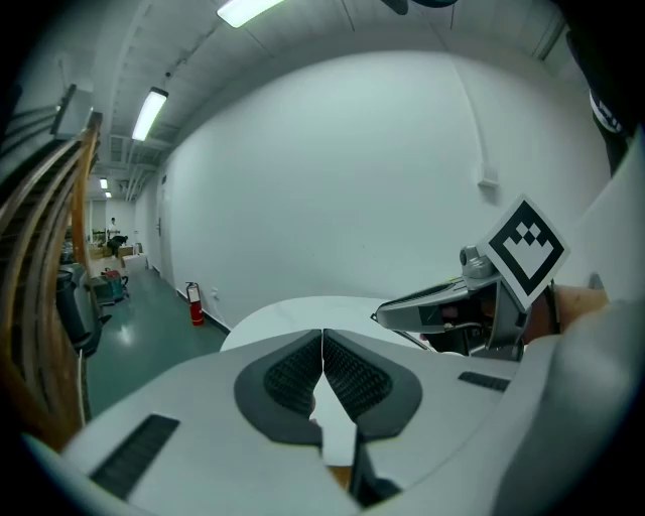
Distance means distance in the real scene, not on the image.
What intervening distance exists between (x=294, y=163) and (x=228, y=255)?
0.836 m

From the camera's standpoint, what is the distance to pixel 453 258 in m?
0.529

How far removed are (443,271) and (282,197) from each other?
35.00 inches

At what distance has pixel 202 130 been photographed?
1.204 meters

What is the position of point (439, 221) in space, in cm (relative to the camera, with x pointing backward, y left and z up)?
(-53.9, -50.0, 13.4)

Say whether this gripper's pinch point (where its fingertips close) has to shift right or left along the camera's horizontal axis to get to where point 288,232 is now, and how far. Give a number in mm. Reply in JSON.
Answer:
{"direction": "left", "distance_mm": 184}

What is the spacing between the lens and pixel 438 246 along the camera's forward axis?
0.551 m

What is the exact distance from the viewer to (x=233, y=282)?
110.5 centimetres

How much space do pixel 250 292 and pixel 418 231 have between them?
1.094 meters

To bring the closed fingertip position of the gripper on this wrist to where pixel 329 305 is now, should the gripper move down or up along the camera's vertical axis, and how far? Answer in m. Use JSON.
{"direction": "down", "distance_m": 0.151}

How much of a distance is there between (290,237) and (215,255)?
0.830 meters

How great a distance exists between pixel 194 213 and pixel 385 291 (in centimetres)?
183.4

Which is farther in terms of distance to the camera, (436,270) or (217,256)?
(217,256)

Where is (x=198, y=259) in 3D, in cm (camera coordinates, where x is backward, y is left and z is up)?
(-133.2, 126.1, -6.6)

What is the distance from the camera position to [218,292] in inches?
48.37

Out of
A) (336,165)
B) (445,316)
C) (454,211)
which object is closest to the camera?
(445,316)

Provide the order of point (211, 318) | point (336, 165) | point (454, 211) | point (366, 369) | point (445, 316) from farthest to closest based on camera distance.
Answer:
point (211, 318)
point (336, 165)
point (454, 211)
point (445, 316)
point (366, 369)

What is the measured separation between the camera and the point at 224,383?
44mm

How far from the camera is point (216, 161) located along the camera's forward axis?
3.557 feet

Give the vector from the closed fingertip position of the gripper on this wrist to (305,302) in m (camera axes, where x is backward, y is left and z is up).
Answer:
(-0.474, 0.065, -0.143)

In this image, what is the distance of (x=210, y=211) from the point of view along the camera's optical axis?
45.49 inches

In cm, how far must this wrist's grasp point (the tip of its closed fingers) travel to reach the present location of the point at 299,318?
40.2

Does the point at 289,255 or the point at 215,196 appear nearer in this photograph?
the point at 289,255

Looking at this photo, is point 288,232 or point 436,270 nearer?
point 436,270

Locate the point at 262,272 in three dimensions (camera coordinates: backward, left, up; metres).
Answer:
(-0.954, 0.376, -0.126)

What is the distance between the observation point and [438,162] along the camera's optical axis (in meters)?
0.505

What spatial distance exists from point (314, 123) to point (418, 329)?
0.991 meters
